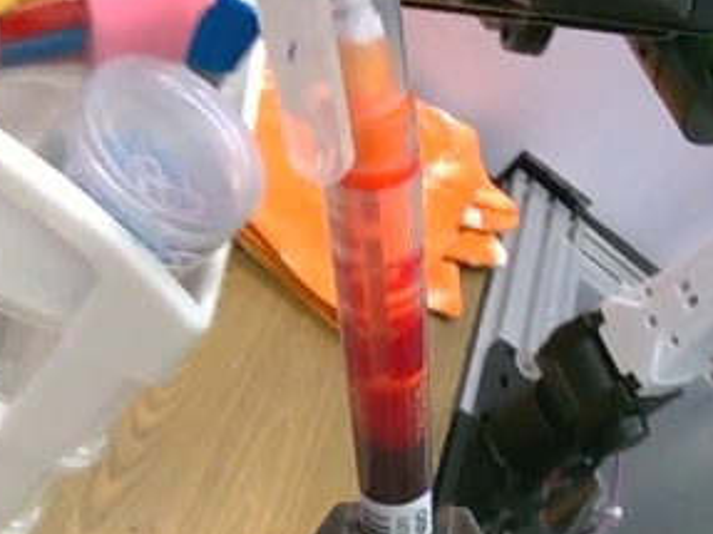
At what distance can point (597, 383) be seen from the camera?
60.5cm

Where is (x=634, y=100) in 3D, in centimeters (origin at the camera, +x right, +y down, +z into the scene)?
(26.0, -15.4, 91.3)

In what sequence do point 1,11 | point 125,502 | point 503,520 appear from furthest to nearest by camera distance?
point 503,520
point 125,502
point 1,11

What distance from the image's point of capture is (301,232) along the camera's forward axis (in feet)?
2.241

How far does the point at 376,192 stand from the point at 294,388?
0.534 metres

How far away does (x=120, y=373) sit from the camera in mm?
310

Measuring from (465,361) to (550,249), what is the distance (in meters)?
0.214

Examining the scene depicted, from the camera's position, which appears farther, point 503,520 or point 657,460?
point 657,460

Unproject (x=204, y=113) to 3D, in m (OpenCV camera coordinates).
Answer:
(-0.046, -0.046, 0.312)

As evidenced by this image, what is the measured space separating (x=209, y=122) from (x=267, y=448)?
0.312 m

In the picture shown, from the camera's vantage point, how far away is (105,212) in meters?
0.272

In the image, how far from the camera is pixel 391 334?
0.351 ft

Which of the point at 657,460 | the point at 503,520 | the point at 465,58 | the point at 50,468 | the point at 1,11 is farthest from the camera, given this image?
the point at 465,58

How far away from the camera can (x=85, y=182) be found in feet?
0.906

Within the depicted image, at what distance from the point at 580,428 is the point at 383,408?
1.752 feet

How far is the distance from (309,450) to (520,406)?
0.529 feet

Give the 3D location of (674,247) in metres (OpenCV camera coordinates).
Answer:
(0.336, -0.021, 1.014)

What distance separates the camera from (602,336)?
2.008ft

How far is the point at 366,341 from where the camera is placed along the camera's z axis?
10.8 cm

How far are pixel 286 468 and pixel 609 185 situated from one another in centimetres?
53.4

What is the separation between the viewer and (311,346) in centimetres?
65.7

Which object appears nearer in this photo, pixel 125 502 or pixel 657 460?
pixel 125 502

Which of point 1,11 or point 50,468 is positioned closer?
point 1,11
